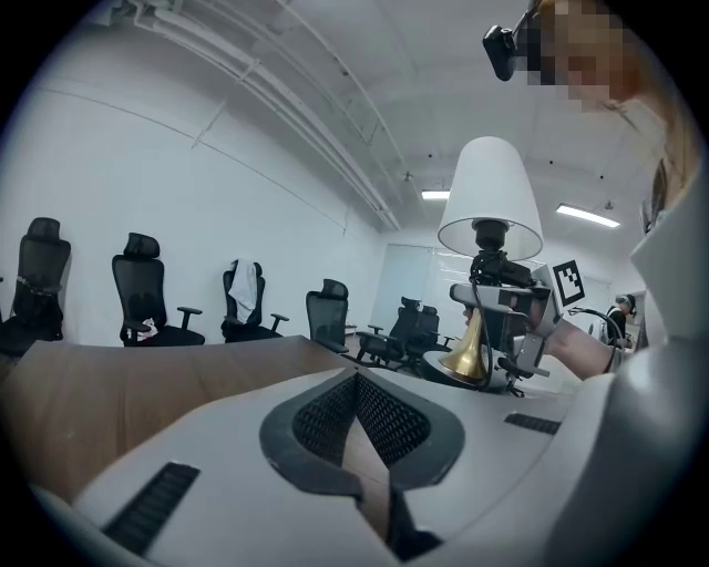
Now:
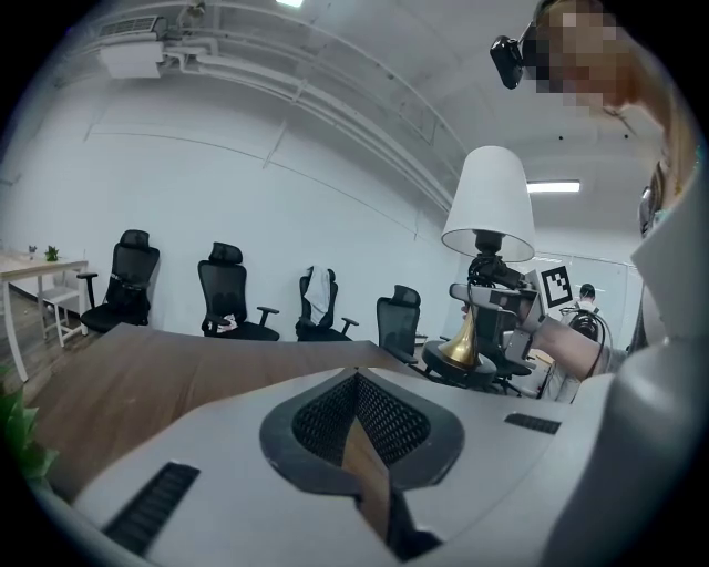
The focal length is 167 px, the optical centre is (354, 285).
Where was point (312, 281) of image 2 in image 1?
[237, 276]
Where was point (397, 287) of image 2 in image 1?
[325, 281]
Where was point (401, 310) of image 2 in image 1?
[330, 303]
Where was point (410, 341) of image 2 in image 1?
[341, 332]
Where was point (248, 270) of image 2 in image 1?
[166, 265]
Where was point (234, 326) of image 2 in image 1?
[154, 331]
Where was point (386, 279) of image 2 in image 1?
[313, 272]
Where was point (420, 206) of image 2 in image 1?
[351, 203]
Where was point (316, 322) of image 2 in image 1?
[243, 321]
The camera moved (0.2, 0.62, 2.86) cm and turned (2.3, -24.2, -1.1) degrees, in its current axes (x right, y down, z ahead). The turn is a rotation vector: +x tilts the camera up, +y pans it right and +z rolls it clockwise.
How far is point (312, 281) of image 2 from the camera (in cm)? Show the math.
In image 1: (237, 276)
Lens distortion: too large to triangulate
Depth ≈ 178.3 cm
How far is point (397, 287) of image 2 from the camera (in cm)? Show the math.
In image 1: (325, 281)
Lens distortion: small
Corrected for the turn = (325, 281) rotated by (-2.3, 24.2, 1.1) degrees = (397, 288)
Parallax in y = 288 − 287 = 1 px, too small to triangulate
Depth ≈ 134.4 cm
